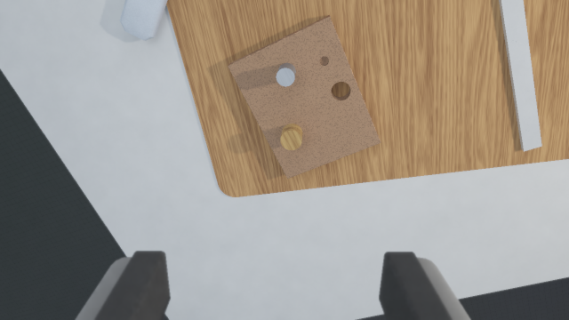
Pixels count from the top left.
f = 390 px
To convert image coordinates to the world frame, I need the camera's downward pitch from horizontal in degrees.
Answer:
64
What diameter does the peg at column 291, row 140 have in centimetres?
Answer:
2
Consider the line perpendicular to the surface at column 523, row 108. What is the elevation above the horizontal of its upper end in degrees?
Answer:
89
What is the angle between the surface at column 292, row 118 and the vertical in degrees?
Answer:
89
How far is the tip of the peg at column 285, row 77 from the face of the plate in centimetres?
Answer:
2
